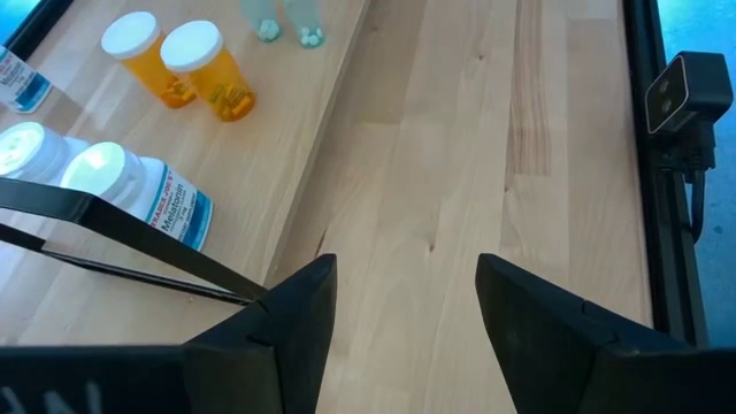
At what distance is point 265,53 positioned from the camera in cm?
34.6

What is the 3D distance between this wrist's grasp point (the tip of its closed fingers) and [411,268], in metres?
0.173

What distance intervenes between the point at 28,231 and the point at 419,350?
328 mm

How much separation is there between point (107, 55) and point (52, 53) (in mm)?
92

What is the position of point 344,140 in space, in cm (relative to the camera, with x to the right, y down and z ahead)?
(-2.5, -6.4, 34.3)

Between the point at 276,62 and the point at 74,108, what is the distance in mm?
283

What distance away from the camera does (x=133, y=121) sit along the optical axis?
33.6cm

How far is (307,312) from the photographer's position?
0.077 metres

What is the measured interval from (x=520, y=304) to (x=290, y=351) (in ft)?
0.159

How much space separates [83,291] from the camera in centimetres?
32.1

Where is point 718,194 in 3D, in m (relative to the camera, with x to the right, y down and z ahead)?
(0.804, -0.037, 0.854)

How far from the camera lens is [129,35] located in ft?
0.933

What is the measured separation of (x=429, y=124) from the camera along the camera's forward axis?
0.335 m

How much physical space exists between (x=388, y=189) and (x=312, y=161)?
67 millimetres

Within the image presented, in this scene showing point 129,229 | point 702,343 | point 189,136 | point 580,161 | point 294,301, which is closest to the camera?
point 294,301

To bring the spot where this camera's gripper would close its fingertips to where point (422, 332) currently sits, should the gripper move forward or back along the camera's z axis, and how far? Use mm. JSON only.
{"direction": "forward", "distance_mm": 149}

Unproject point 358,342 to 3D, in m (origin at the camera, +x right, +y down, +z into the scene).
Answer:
(-0.009, 0.093, 0.263)

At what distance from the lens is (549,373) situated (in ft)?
0.226

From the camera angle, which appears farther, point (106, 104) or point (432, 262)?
point (106, 104)

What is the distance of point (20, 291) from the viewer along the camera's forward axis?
1.090 ft

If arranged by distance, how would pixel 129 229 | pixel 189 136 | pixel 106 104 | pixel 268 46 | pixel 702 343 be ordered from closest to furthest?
pixel 129 229 < pixel 702 343 < pixel 189 136 < pixel 268 46 < pixel 106 104

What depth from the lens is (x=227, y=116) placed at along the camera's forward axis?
12.21 inches

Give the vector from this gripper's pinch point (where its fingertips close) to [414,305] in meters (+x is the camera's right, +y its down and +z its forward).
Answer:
(0.021, 0.049, 0.158)

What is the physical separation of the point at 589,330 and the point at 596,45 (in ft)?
1.226

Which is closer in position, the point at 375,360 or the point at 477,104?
the point at 375,360

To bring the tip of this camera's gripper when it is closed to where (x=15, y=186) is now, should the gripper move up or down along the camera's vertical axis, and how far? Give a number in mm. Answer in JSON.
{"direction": "up", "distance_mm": 28}

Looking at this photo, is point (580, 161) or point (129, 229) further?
point (580, 161)
